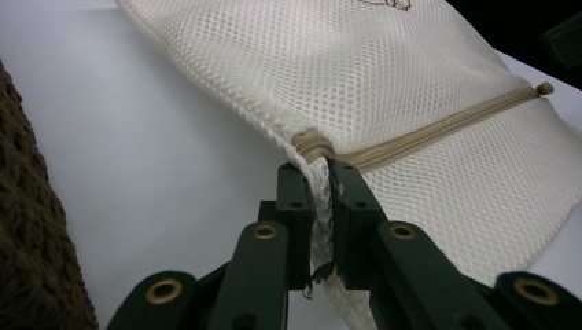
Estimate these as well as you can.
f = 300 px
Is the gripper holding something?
Yes, it is
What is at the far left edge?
A brown woven or knitted item
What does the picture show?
A dark gripper pinches the edge of a white mesh bag with a tan zipper on a pale surface, with a brown textured item to the left.
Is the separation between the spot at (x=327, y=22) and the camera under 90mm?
no
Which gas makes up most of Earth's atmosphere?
Nitrogen
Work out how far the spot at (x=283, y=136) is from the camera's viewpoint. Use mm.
103mm
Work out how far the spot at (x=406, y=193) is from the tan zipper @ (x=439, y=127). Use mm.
62mm
